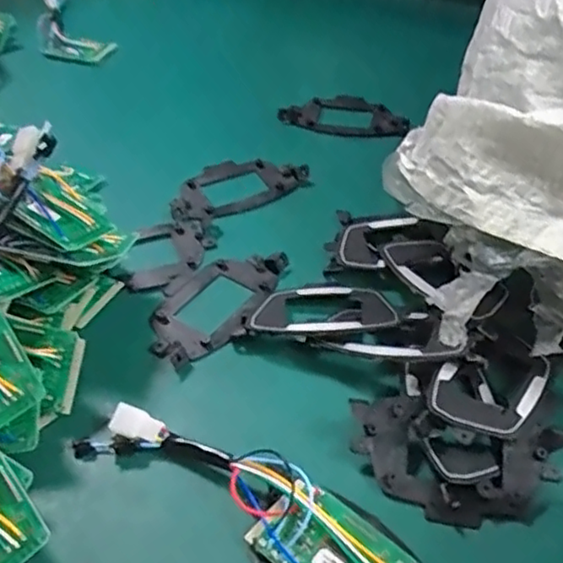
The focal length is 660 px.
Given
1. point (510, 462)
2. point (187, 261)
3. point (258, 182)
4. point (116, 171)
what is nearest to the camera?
point (510, 462)

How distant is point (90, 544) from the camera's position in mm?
366

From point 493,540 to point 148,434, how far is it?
8.06 inches

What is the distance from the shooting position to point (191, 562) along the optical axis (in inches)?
14.00

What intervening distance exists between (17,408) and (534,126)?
0.34 metres

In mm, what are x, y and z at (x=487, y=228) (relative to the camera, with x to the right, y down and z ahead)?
(133, -34, 428)

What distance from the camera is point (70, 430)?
411mm

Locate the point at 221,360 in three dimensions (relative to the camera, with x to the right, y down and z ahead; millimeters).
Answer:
(-41, 54, 455)

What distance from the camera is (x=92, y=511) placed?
0.38 meters

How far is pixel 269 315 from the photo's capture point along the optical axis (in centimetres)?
46.5

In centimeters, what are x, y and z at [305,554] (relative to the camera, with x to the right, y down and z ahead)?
(1.3, 14.2, 34.8)

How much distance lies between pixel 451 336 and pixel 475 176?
11.0 centimetres

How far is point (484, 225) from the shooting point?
43.0cm

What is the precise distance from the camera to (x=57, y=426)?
41.1cm

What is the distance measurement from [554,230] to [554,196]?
0.02 meters

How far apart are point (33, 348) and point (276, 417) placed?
0.16 m

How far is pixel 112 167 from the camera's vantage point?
4.122ft

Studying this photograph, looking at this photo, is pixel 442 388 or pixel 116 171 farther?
pixel 116 171

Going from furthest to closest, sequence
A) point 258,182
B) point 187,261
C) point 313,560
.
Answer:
1. point 258,182
2. point 187,261
3. point 313,560

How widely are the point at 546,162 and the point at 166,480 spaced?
297 millimetres

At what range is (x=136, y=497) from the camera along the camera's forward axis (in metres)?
0.38

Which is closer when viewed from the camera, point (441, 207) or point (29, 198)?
point (29, 198)
